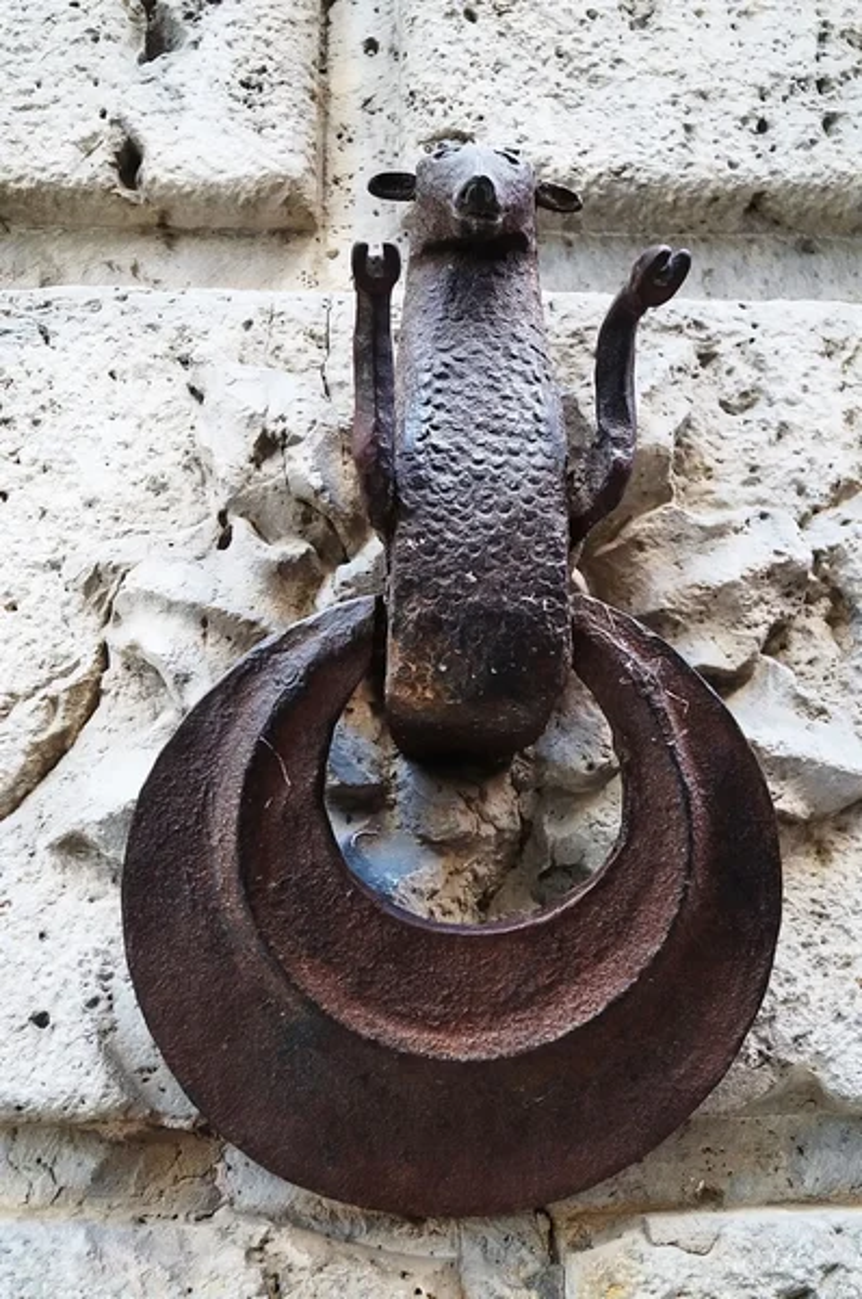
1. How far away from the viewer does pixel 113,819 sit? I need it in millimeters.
734 millimeters
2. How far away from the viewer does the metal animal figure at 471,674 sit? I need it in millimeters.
657 millimeters
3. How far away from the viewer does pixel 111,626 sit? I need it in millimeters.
773 millimeters
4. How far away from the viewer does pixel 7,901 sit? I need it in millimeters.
741 millimeters
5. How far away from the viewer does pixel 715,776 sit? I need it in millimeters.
697 millimeters
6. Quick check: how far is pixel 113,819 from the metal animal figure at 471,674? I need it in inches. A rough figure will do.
6 inches
